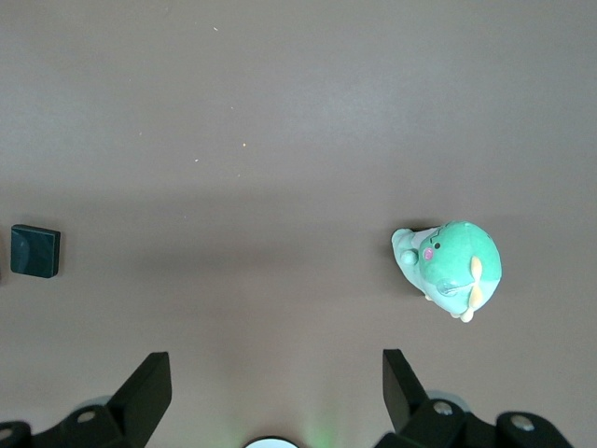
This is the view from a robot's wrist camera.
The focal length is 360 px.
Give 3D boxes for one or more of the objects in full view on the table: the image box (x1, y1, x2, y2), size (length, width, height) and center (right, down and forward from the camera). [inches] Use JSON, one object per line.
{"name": "teal plush toy", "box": [392, 221, 502, 322], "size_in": [4.4, 3.7, 7.1], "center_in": [8.1, 1.7, 20.7]}

